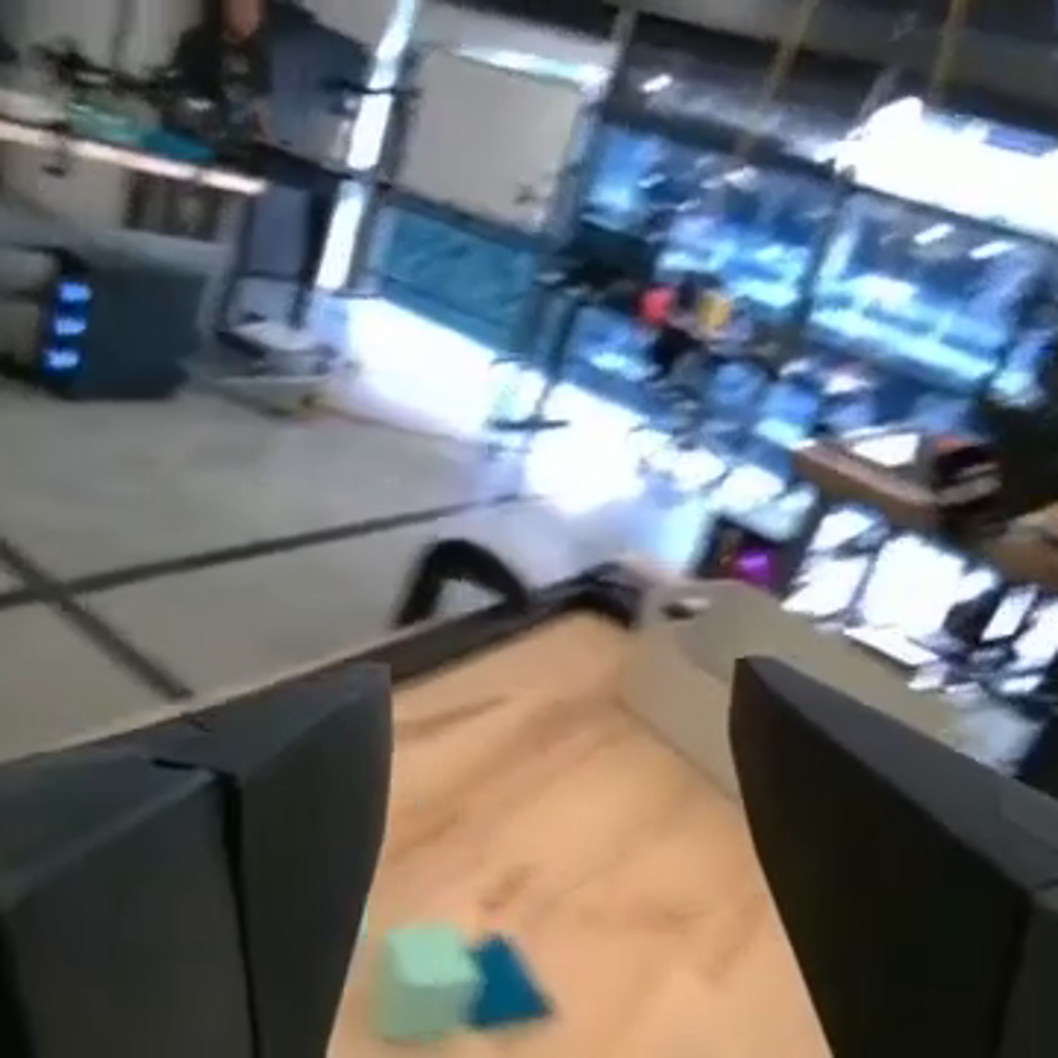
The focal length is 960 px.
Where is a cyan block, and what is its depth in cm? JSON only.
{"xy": [433, 974], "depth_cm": 35.4}
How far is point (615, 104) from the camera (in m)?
4.386
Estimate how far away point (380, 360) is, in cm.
478.3
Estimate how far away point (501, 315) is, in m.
4.712
